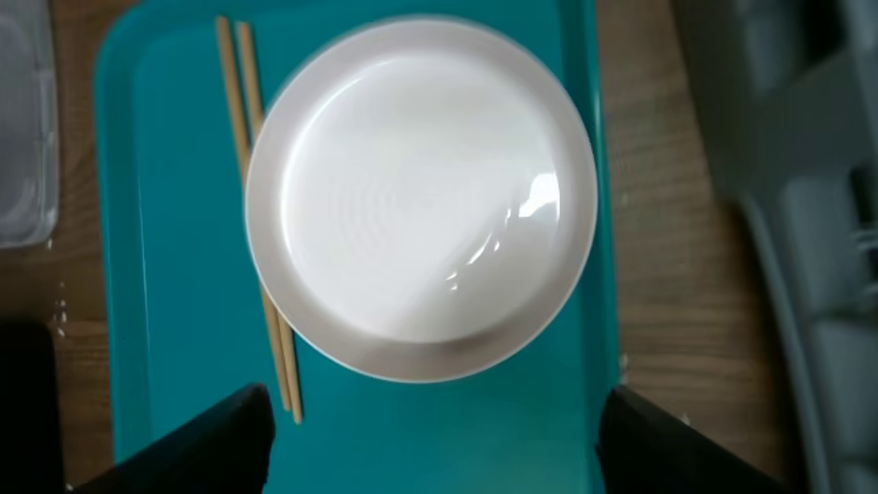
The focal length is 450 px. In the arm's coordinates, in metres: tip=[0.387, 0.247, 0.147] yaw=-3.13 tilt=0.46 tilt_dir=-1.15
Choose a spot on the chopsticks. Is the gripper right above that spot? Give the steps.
Chopsticks: pixel (236, 137)
Spot straight below the gripper: (489, 307)
Offset right in the image ≈ -0.157 m
Offset up in the image ≈ 0.099 m
Image right, in the arm's axes = (cos(yaw), sin(yaw)) = (cos(-3.13), sin(-3.13)) = (-1.000, -0.012)
Image up, in the arm's axes = (-sin(yaw), cos(yaw)) = (0.012, -1.000)
Move = offset right × image right + offset up × image up = -0.157 × (-1.000, -0.012) + 0.099 × (0.012, -1.000) = (0.158, -0.097) m
Target = tip + move = (0.387, 0.247) + (0.158, -0.097) = (0.545, 0.150) m
Length of the move = √(0.158² + (-0.097)²) = 0.185 m
Lined up (within 0.02 m)? 0.185 ≥ 0.02, so no
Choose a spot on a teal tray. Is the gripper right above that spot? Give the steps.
Teal tray: pixel (151, 137)
Spot straight below the gripper: (489, 307)
Offset right in the image ≈ -0.222 m
Offset up in the image ≈ 0.103 m
Image right, in the arm's axes = (cos(yaw), sin(yaw)) = (cos(-3.13), sin(-3.13)) = (-1.000, -0.012)
Image up, in the arm's axes = (-sin(yaw), cos(yaw)) = (0.012, -1.000)
Move = offset right × image right + offset up × image up = -0.222 × (-1.000, -0.012) + 0.103 × (0.012, -1.000) = (0.223, -0.100) m
Target = tip + move = (0.387, 0.247) + (0.223, -0.100) = (0.610, 0.147) m
Length of the move = √(0.223² + (-0.100)²) = 0.244 m
Lined up (within 0.02 m)? 0.244 ≥ 0.02, so no
